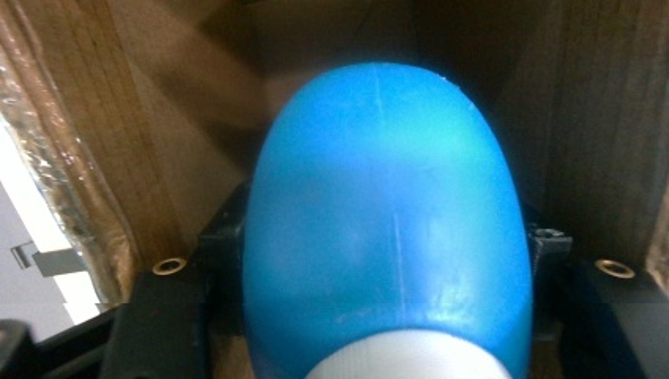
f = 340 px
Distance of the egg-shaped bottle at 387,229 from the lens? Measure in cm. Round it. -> 7 cm
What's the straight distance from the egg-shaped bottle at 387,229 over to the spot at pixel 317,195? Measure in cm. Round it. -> 2 cm
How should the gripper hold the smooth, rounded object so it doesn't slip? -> Grip both sides firmly and evenly
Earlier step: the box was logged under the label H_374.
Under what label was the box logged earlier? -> The box was logged under the label H_374.
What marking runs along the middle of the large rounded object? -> A thin, pale vertical line
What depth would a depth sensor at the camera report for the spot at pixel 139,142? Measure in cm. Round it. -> 7 cm
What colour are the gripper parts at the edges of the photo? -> The gripper parts are black.
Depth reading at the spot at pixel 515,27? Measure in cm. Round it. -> 10 cm
